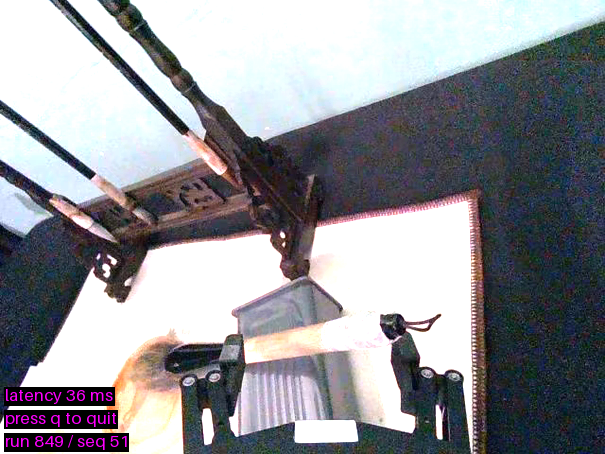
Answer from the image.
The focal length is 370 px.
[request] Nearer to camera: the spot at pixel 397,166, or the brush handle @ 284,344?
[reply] The brush handle @ 284,344
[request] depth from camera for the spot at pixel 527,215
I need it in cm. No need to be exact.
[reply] Roughly 23 cm
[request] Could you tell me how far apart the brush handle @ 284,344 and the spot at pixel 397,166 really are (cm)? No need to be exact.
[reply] Roughly 20 cm
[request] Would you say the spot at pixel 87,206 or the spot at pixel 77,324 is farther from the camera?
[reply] The spot at pixel 77,324
